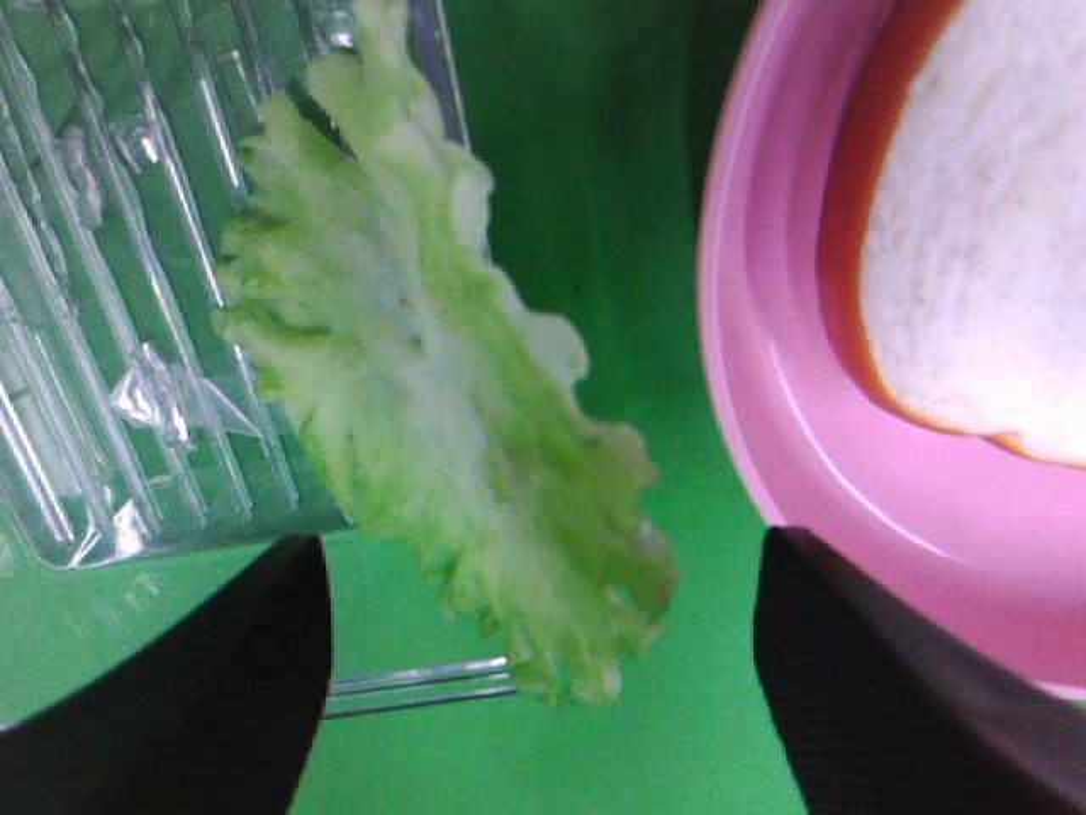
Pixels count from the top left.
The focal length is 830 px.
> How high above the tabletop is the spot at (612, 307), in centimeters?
~0 cm
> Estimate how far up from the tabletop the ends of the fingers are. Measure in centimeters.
~7 cm
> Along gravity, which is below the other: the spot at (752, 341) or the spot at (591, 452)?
The spot at (752, 341)
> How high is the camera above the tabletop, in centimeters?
~17 cm
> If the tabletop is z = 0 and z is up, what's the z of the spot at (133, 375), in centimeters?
~0 cm
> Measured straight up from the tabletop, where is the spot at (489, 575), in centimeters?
~4 cm
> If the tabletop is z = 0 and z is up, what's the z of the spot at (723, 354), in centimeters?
~3 cm
